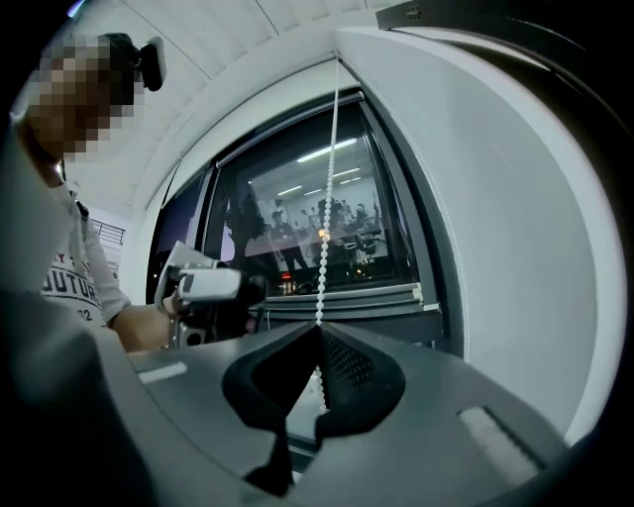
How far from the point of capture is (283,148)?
0.545 metres

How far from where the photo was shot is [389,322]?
292 mm

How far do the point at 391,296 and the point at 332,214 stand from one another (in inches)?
10.25

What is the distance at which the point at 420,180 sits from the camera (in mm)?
288

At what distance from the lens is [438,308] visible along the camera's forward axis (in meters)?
0.250

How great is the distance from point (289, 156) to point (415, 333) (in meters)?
0.686

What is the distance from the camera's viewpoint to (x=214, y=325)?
0.158 m

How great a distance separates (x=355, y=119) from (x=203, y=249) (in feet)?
2.717

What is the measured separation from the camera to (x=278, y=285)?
42.6 cm

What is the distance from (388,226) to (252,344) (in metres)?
0.360

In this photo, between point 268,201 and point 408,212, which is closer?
point 408,212

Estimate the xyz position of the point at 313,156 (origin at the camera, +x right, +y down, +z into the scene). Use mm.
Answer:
(-26, -336, 483)

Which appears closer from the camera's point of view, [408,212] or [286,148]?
[408,212]

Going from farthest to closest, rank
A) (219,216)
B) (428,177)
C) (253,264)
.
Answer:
(219,216) → (253,264) → (428,177)

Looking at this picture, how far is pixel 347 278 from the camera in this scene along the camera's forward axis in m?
0.358

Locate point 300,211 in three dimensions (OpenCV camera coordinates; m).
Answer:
(-0.063, -0.124, 0.456)

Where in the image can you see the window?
(298,223)

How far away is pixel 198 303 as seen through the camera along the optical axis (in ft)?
0.388
